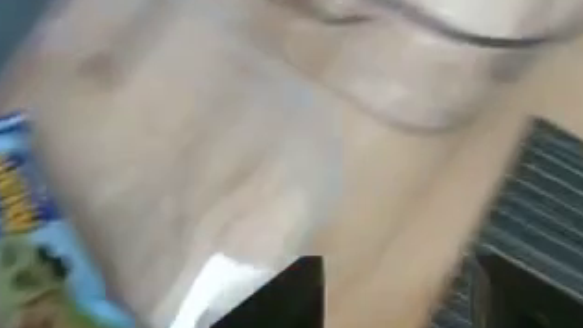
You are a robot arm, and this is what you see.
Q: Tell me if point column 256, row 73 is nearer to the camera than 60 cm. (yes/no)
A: Yes.
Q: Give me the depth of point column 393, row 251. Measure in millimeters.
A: Roughly 221 mm.
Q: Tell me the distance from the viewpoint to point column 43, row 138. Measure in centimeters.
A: That's 24.3 cm.
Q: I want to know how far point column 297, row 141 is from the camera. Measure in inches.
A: 9.2 in or so.
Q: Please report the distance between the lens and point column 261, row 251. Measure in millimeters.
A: I'd estimate 226 mm.
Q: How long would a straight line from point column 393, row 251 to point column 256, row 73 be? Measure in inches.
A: Close to 3.5 in.
